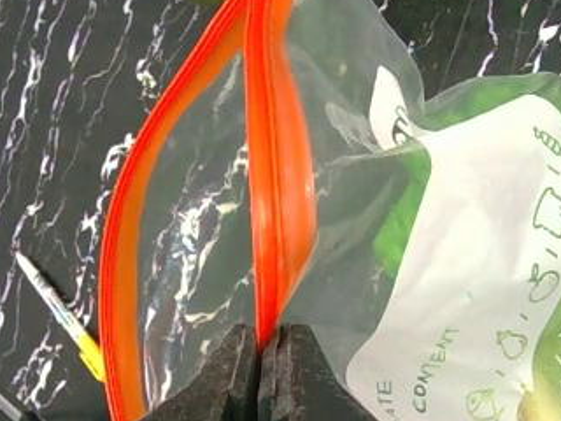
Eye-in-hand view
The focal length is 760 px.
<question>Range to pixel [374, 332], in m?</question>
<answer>0.165</answer>
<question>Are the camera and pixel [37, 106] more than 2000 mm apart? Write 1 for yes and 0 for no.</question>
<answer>0</answer>
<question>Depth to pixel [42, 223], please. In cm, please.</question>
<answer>63.1</answer>
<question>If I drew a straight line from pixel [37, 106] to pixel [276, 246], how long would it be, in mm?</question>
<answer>582</answer>
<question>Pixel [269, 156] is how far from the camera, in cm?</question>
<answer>14.2</answer>
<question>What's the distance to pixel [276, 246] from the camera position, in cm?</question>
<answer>13.5</answer>
